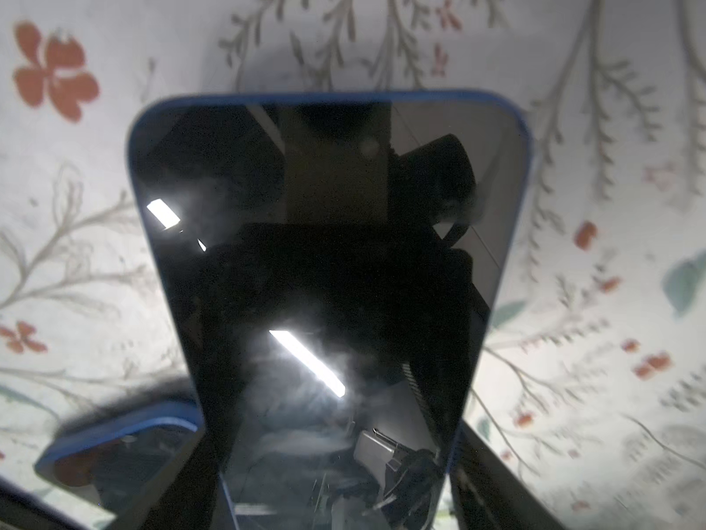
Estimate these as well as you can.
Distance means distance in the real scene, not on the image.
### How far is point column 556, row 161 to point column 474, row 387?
About 9.1 centimetres apart.

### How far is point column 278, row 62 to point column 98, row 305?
About 8.5 centimetres apart.

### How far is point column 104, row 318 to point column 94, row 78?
About 6.5 centimetres apart.

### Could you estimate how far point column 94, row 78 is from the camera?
6.0 centimetres or so.

